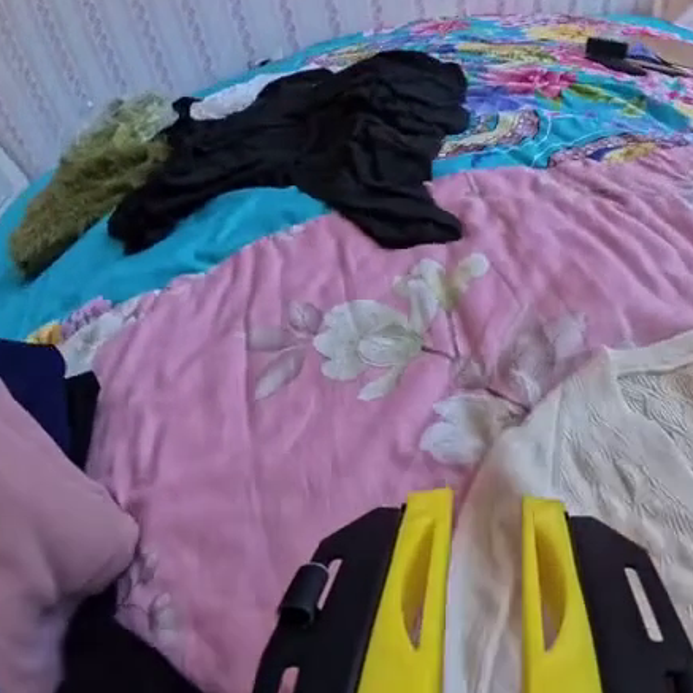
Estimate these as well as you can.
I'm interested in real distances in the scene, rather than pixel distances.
[request] distance between the spot at pixel 571,157 and the spot at pixel 256,389?
[reply] 48.3 cm or so.
[request] What distance is the spot at pixel 325,302 from the camera at?
[reply] It's about 41.7 cm away.
[request] Where along the depth axis is the spot at pixel 489,103, counting from the camera?
[reply] Approximately 69.0 cm.
[request] Compute the depth of the spot at pixel 256,389 in camera coordinates.
[reply] I'd estimate 37.2 cm.
[request] How far does the spot at pixel 330,473 lie from the point of view of this shot?
[reply] Somewhere near 30.0 cm.
[request] Find the depth of the spot at pixel 571,157.
[reply] It's roughly 53.2 cm from the lens.
[request] Give me the depth of the spot at pixel 433,202.
[reply] I'd say 48.3 cm.
[request] Report the depth value at the spot at pixel 225,400.
[reply] I'd estimate 37.5 cm.
